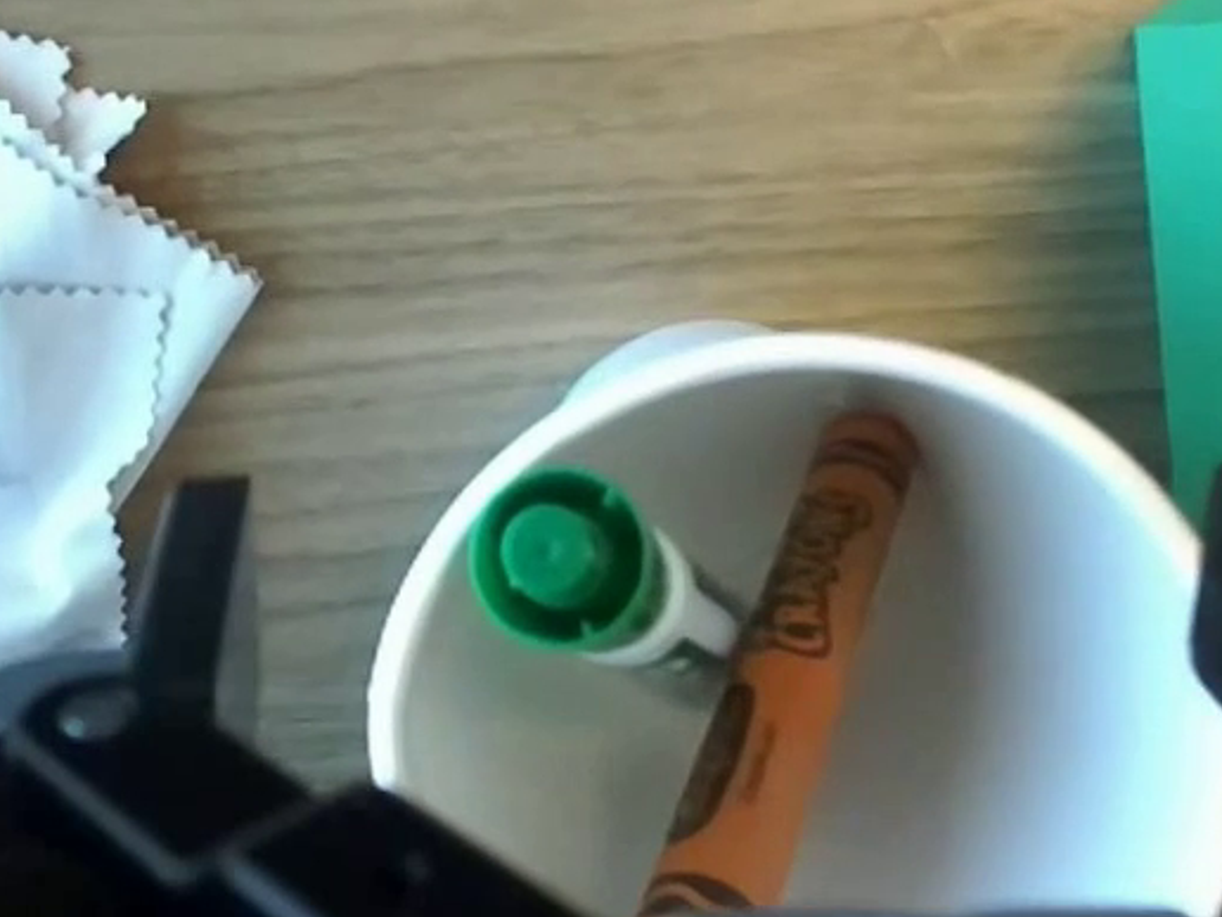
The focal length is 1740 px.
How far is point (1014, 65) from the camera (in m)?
0.273
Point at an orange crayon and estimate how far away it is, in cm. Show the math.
Position in the image: (792, 662)
Edge pixels: (735, 656), (844, 697)
Apparent size = sqrt((844 - 735)^2 + (697 - 656)^2) = 116 px
Actual size: about 1.4 cm
Depth = focal length * actual size / apparent size = 1740 * 1.4 / 116 = 21.0 cm
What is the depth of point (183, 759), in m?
0.111
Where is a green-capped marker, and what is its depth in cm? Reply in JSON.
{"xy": [557, 562], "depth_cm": 16.9}
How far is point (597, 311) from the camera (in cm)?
28.6
